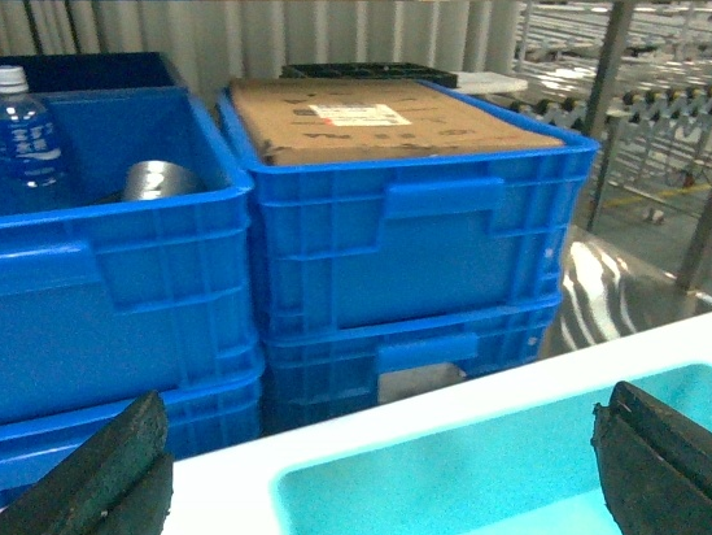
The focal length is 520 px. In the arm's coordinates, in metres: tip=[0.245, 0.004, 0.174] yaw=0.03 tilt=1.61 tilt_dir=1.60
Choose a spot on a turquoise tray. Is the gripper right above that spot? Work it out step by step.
Turquoise tray: pixel (305, 516)
Where the gripper would land: below the image
Gap right in the image: about -0.027 m
Gap up in the image: about 0.123 m
Image right, in the arm's axes = (cos(yaw), sin(yaw)) = (cos(0.03), sin(0.03)) = (1.000, 0.030)
Image up, in the arm's axes = (-sin(yaw), cos(yaw)) = (-0.030, 1.000)
Move = gap right * image right + gap up * image up = -0.027 * (1.000, 0.030) + 0.123 * (-0.030, 1.000) = (-0.031, 0.122) m
New position = tip + move = (0.245, 0.004) + (-0.031, 0.122) = (0.214, 0.126) m
Length of the move = sqrt((-0.031)^2 + 0.122^2) = 0.126 m
Lined up (within 0.02 m)? 0.126 >= 0.02, so no
